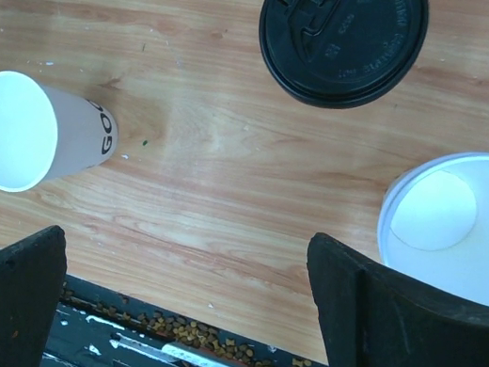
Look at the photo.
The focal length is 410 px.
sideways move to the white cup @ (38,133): 116 millimetres to the left.
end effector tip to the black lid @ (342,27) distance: 146 millimetres.
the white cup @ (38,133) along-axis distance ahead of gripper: 139 millimetres.
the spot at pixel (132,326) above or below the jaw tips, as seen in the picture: Below.
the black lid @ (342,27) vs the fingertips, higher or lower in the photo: Higher.
